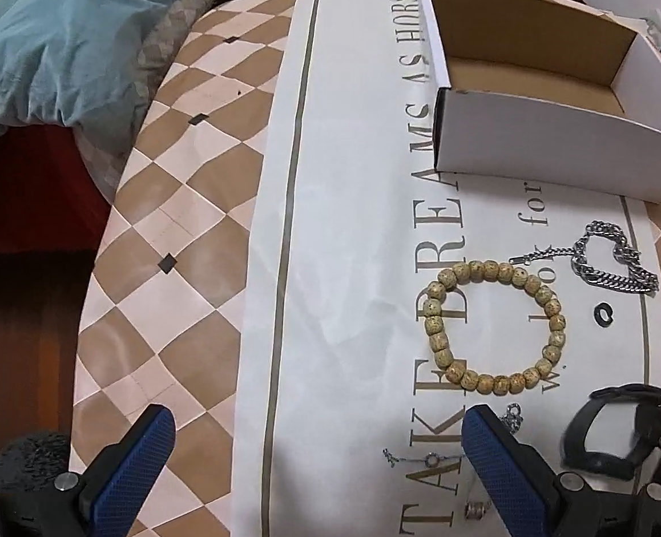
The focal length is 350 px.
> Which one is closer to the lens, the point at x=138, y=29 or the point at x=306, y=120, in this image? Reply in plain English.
Weighing the point at x=138, y=29 against the point at x=306, y=120 for camera distance, the nearer is the point at x=306, y=120.
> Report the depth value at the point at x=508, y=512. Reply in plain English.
The distance between the lens and the point at x=508, y=512 is 6.8cm.
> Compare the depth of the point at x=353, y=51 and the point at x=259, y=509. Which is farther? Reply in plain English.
As for the point at x=353, y=51 and the point at x=259, y=509, the farther away is the point at x=353, y=51.
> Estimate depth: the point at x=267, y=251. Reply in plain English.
In camera coordinates, the point at x=267, y=251 has a depth of 20.2cm.
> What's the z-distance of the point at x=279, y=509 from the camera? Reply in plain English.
The photo places the point at x=279, y=509 at a depth of 15.4cm.
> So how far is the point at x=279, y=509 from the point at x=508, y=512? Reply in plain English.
As the crow flies, the point at x=279, y=509 to the point at x=508, y=512 is 13.1cm.
